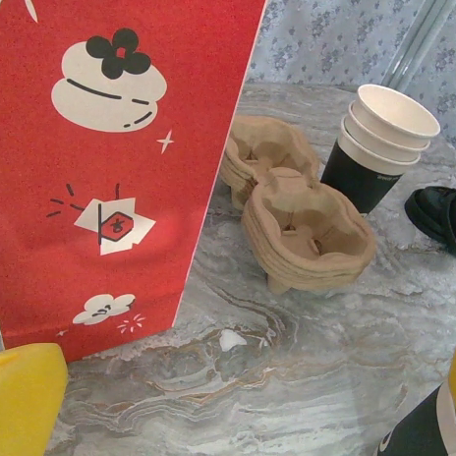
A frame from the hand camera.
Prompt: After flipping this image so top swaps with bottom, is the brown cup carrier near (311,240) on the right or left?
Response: right

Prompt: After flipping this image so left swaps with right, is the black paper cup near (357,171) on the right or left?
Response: left

